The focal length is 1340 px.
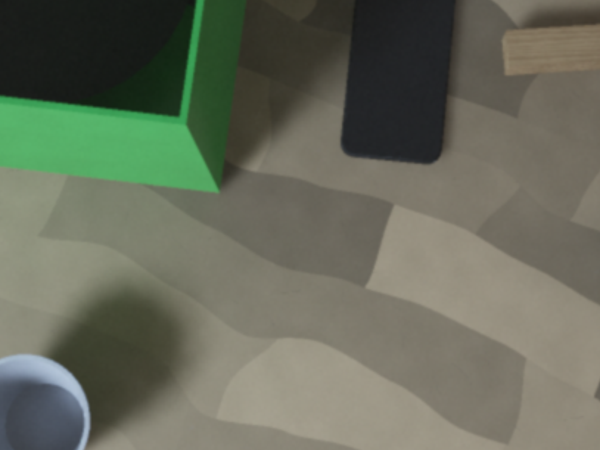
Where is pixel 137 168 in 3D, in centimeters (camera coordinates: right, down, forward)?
(-11.4, -4.0, 95.0)

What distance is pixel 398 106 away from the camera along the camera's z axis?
1003 millimetres

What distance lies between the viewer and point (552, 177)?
99.9 cm

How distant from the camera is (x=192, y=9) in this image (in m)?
1.025

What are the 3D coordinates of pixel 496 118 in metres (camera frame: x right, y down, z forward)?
(0.148, -0.080, 1.007)

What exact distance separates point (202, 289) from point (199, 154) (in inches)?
6.16

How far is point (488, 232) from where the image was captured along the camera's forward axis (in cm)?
99.4

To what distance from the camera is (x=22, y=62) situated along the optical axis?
37.16 inches

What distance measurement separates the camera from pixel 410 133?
99.9 centimetres

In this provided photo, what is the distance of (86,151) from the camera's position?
909 mm

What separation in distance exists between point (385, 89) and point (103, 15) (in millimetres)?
214

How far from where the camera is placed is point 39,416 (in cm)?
97.9
